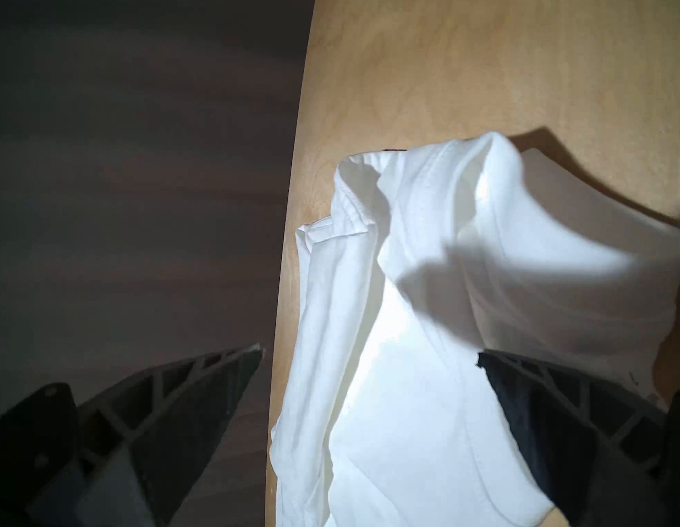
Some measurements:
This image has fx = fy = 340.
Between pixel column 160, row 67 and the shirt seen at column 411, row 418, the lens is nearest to the shirt seen at column 411, row 418.
